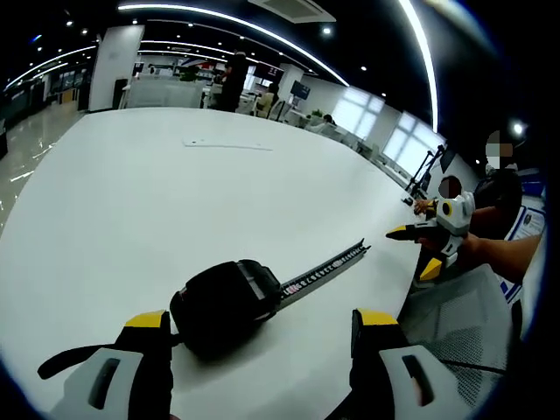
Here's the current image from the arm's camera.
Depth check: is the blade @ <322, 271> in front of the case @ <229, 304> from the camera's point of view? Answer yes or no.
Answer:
no
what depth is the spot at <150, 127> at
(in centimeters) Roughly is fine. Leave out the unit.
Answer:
43
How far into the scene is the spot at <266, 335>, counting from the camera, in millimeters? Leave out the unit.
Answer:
162
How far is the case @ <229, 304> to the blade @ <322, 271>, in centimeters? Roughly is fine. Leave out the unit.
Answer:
18
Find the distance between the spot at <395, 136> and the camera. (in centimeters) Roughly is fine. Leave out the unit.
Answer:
409
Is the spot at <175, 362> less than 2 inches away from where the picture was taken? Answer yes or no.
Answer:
no
